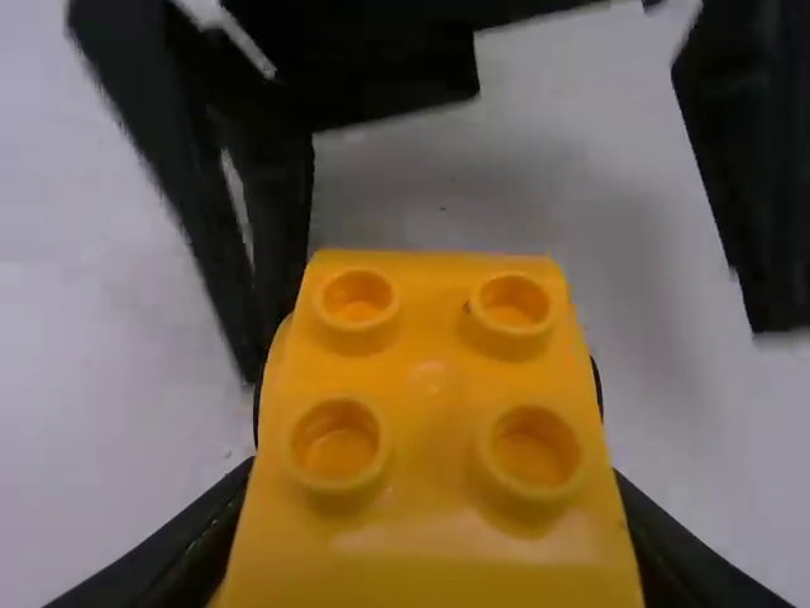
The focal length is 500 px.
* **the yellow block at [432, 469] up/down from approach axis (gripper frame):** up by 2.8cm
